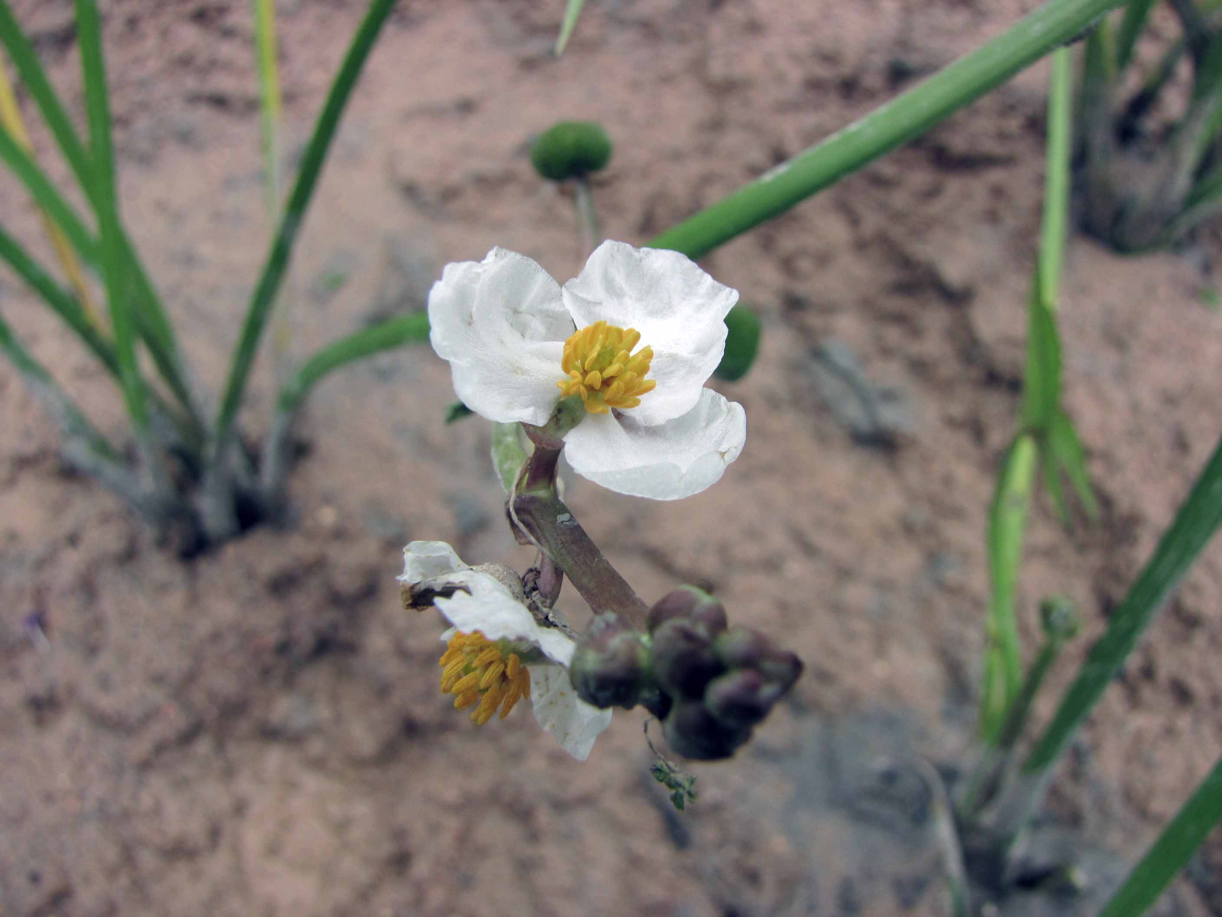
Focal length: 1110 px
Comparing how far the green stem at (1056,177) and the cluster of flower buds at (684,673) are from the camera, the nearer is the cluster of flower buds.
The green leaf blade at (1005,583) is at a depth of 8 in.
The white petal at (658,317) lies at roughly 5 in from the camera.
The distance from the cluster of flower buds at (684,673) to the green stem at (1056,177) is 7 in.
